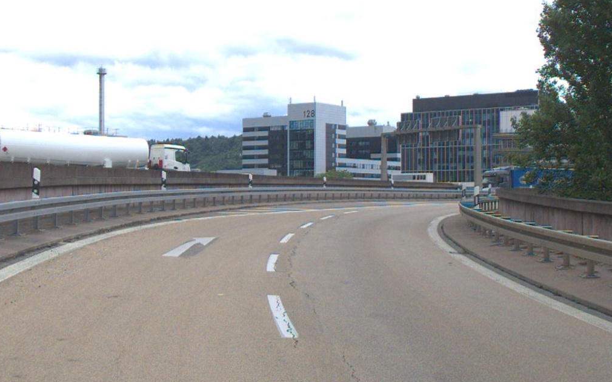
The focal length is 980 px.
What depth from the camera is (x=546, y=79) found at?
29.8 meters

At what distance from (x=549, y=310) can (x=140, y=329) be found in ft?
17.2

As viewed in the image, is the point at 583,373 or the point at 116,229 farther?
the point at 116,229

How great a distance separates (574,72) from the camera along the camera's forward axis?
98.2 feet

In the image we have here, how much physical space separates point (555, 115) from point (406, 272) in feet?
42.7

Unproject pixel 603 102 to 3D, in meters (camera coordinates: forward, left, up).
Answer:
(27.77, -8.34, 2.40)

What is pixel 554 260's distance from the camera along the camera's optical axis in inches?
702

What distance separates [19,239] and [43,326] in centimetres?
886

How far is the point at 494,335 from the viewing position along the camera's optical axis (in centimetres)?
983

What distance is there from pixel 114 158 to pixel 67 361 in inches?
2366

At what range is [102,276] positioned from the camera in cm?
1317

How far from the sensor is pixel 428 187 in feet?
240

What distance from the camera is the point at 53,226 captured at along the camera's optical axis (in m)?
21.2

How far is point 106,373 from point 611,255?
8.41m

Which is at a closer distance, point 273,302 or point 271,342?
point 271,342

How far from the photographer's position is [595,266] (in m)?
15.2

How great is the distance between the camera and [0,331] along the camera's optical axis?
870 cm

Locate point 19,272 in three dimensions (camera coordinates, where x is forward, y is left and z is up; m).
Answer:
(13.07, 3.87, -1.05)

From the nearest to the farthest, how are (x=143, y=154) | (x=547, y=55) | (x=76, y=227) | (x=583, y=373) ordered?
1. (x=583, y=373)
2. (x=76, y=227)
3. (x=547, y=55)
4. (x=143, y=154)

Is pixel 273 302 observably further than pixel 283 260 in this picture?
No

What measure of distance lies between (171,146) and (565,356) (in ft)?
202

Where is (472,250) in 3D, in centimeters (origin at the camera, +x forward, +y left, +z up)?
(2113, -356, -122)

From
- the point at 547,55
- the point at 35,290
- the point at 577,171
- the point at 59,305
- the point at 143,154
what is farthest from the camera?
the point at 143,154
